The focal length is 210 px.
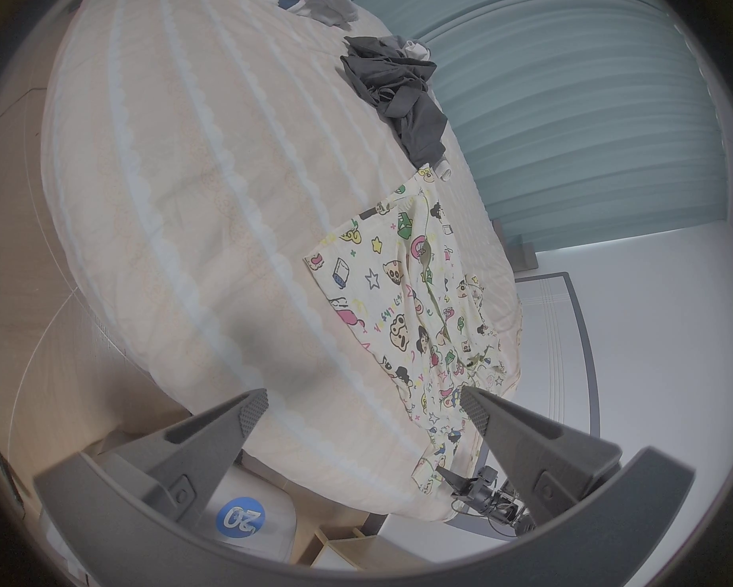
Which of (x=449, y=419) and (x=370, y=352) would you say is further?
(x=449, y=419)

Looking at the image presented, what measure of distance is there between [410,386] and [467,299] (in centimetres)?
28.0

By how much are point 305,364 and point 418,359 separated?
0.184 m

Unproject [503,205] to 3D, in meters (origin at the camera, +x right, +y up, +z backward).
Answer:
(1.059, 0.672, -1.327)

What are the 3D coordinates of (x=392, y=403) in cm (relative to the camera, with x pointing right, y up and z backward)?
(3.5, -14.8, -25.8)

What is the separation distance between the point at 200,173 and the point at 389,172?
0.956ft

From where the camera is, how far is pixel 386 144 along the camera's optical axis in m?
0.335

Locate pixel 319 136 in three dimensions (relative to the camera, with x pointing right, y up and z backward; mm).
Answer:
(-60, 202, -221)

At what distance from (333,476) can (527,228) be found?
1.922 metres

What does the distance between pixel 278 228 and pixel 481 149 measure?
1555 mm

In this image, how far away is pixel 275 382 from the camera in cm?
15.5

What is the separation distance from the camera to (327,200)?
22.1cm

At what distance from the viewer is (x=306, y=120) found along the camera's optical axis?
20.6 cm

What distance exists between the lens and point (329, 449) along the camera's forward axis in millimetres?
183

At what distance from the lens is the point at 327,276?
20.6 cm

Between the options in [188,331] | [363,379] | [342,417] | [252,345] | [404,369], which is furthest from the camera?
[404,369]

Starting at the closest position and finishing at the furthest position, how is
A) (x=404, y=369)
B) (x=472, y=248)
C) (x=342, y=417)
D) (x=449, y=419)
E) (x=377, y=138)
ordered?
(x=342, y=417), (x=404, y=369), (x=377, y=138), (x=449, y=419), (x=472, y=248)

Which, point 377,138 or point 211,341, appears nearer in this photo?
point 211,341

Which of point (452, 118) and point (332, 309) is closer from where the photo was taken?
point (332, 309)

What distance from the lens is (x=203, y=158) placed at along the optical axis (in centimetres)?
12.2

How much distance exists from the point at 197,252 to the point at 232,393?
108 millimetres

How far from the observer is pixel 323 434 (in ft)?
0.592

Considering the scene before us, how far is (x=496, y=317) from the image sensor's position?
0.614m
